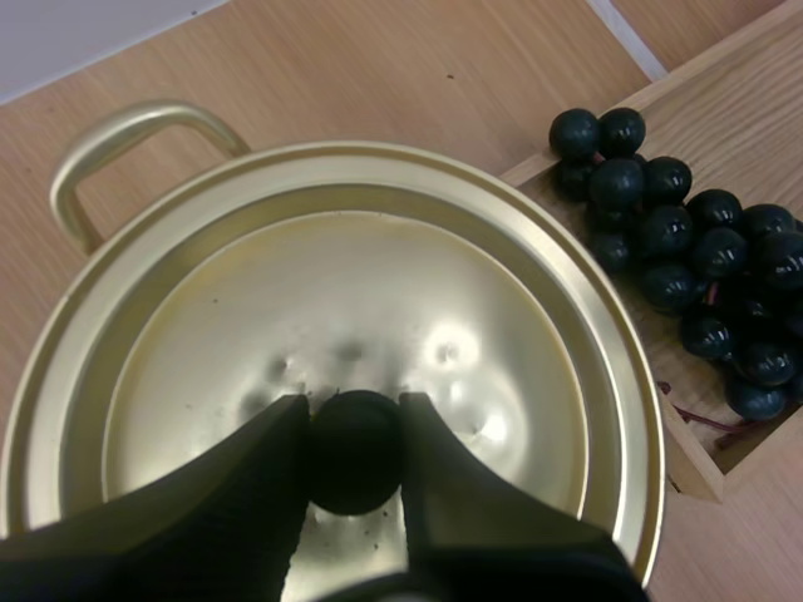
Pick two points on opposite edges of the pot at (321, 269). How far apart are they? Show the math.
Actual span ≈ 16.3 cm
Opposite edges: (53, 315), (643, 358)
Span in the image = √((643 − 53)² + (358 − 315)²) = 592 px
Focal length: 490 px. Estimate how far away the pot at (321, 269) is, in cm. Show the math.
Distance = focal length × actual span ÷ span in the image = 490 × 16.3 ÷ 592 = 13.5 cm
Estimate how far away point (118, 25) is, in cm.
21.8
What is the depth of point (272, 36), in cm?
23.3
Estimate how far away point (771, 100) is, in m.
0.26
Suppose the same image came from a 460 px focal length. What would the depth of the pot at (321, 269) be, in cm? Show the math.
Distance = focal length × actual span ÷ span in the image = 460 × 16.3 ÷ 592 = 12.7 cm
